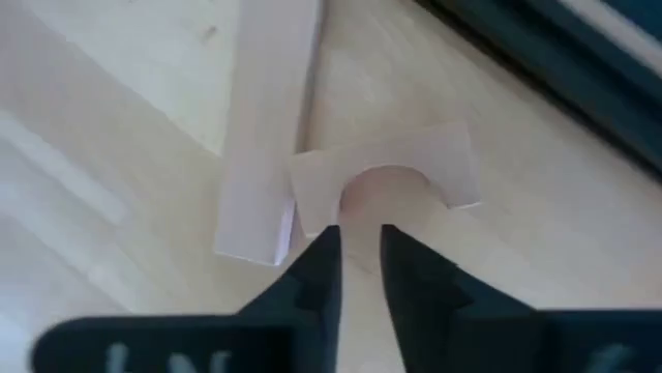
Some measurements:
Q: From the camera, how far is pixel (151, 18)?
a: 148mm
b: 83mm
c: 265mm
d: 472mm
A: a: 148mm
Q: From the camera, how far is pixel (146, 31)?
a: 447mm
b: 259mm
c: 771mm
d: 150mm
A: d: 150mm
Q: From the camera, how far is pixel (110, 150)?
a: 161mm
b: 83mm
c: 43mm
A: a: 161mm
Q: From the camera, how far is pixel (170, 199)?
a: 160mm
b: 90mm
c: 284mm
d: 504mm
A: a: 160mm
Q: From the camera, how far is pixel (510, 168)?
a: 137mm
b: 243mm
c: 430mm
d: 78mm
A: a: 137mm
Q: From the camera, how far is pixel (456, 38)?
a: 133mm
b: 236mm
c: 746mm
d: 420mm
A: a: 133mm
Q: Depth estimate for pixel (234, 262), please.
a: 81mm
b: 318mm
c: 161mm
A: c: 161mm
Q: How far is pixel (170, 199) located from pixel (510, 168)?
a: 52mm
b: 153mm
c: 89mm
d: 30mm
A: b: 153mm
